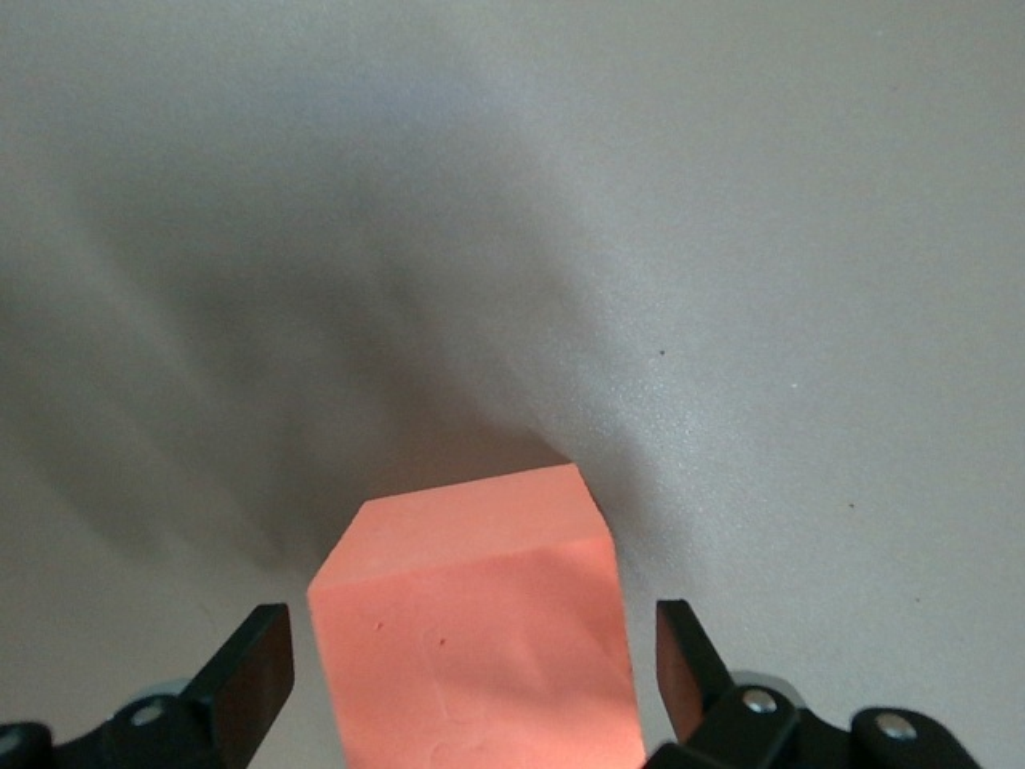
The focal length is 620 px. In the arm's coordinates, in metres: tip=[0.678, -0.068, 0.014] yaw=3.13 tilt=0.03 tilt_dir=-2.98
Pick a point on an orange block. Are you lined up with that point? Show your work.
Orange block: pixel (468, 599)
Where the gripper would land: (475, 612)
Offset right in the picture ~ 0.001 m
Offset up in the picture ~ 0.025 m
Picture right, in the arm's axes = (cos(yaw), sin(yaw)) = (cos(3.13), sin(3.13)) = (-1.000, 0.012)
Picture up, in the arm's axes = (-sin(yaw), cos(yaw)) = (-0.012, -1.000)
Move = offset right * picture right + offset up * picture up = 0.001 * (-1.000, 0.012) + 0.025 * (-0.012, -1.000) = (-0.001, -0.025) m
Target = tip + move = (0.678, -0.068) + (-0.001, -0.025) = (0.677, -0.093) m
Distance to move = sqrt((-0.001)**2 + (-0.025)**2) = 0.025 m
Lined up (within 0.02 m)? 0.025 >= 0.02, so no
